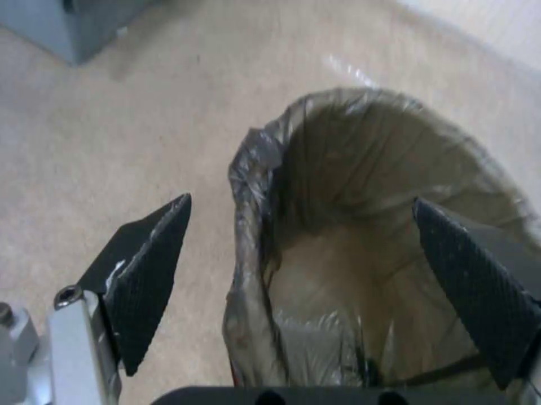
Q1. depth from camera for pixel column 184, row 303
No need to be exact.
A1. about 34 centimetres

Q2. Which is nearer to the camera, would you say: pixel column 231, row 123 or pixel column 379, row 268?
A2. pixel column 379, row 268

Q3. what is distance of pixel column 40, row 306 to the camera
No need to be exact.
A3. about 30 centimetres

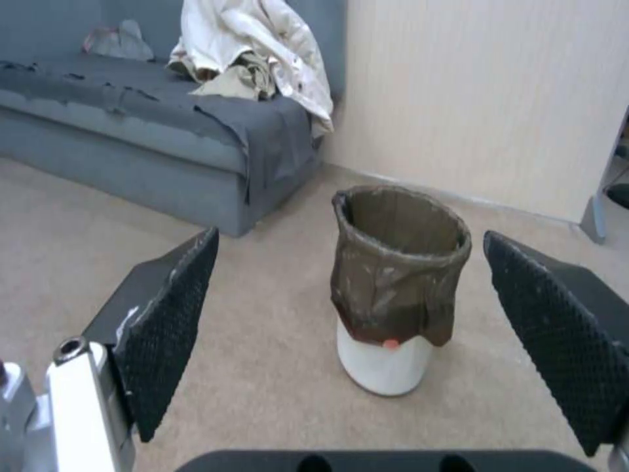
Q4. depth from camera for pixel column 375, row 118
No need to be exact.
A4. about 146 centimetres

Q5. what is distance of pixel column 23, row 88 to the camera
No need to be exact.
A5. about 112 centimetres

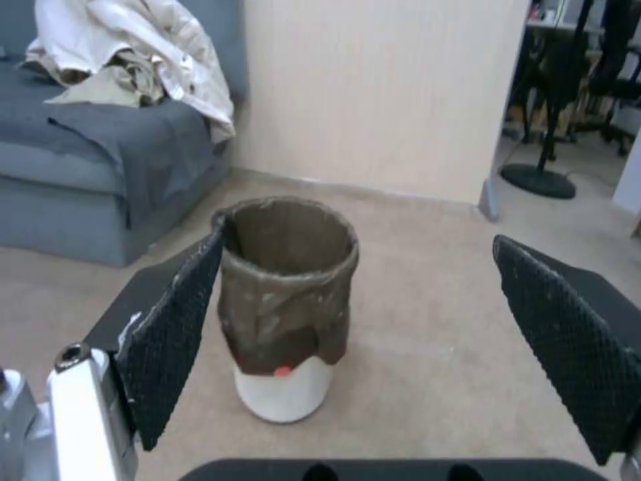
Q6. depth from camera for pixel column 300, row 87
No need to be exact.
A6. about 137 centimetres

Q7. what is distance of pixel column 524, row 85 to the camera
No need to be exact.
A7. about 227 centimetres

